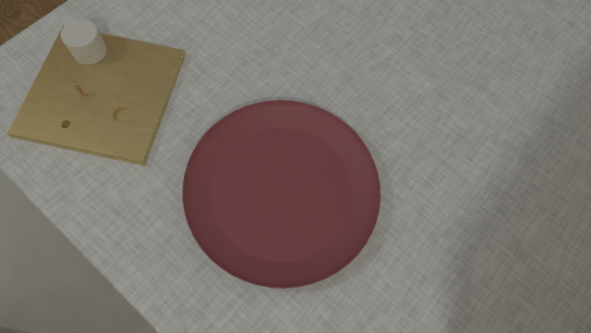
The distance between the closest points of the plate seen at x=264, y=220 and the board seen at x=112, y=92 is 0.059 meters.
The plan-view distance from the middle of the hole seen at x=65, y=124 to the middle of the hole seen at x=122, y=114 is 0.070 meters.
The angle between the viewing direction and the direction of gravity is 22 deg.
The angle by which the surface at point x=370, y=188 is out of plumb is 58 deg.
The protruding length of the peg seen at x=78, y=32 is 0.037 meters.
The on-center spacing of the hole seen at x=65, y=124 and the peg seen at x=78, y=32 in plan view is 0.114 meters.
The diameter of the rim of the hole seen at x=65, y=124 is 0.011 meters.
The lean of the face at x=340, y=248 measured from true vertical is 66 deg.
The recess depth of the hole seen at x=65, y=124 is 0.007 meters.
